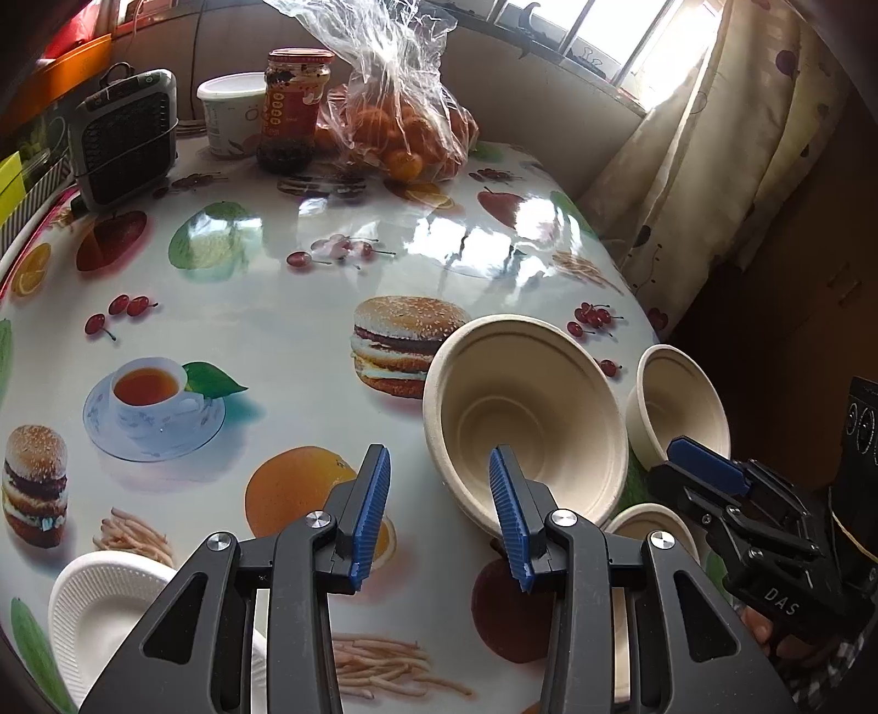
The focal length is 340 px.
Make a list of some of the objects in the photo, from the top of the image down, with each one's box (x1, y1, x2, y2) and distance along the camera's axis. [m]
- orange fruit: [350, 107, 393, 147], 0.284 m
- orange fruit: [448, 107, 468, 146], 0.337 m
- orange fruit: [402, 116, 442, 164], 0.299 m
- orange fruit: [315, 126, 336, 153], 0.295 m
- orange fruit: [382, 149, 424, 183], 0.309 m
- orange fruit: [436, 154, 463, 180], 0.336 m
- beige paper bowl: [423, 315, 628, 536], 0.214 m
- beige paper bowl: [626, 344, 730, 470], 0.262 m
- orange fruit: [245, 446, 356, 537], 0.159 m
- beige paper bowl: [605, 503, 698, 703], 0.168 m

